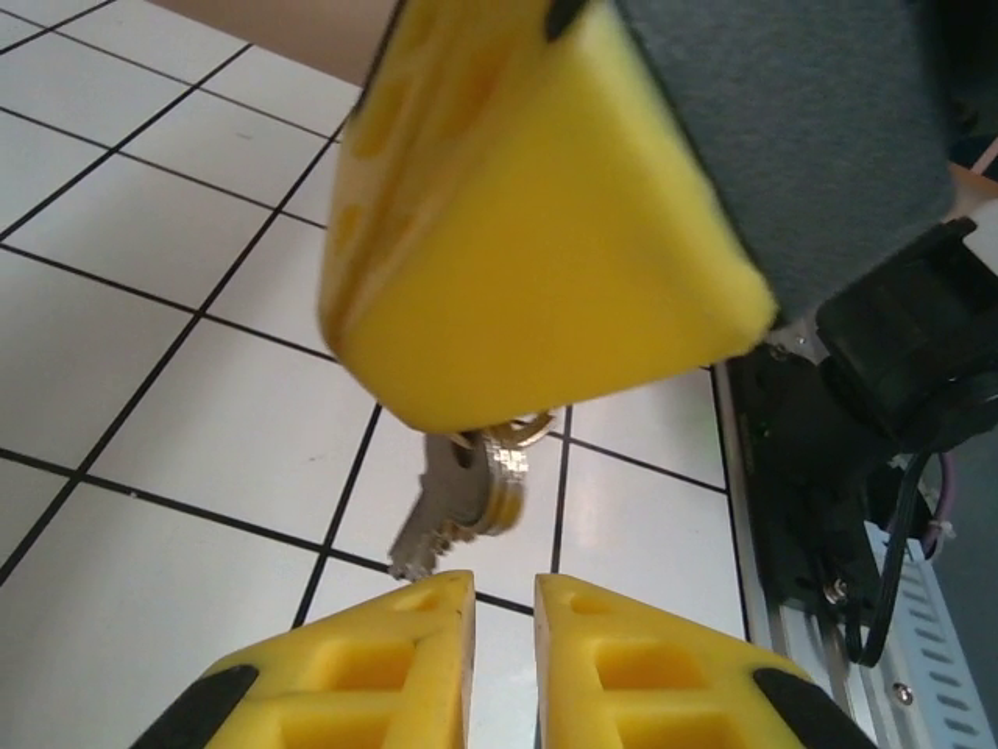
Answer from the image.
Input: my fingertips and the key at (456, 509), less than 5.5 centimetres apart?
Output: Yes.
